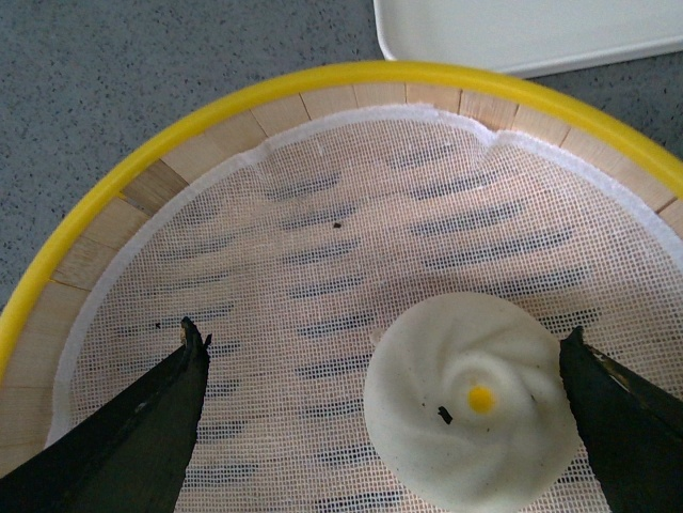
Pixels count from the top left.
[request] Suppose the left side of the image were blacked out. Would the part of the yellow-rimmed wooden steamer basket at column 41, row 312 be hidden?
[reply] yes
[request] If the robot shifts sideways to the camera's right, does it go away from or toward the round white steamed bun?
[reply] toward
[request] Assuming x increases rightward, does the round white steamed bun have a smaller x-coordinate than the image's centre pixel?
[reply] no
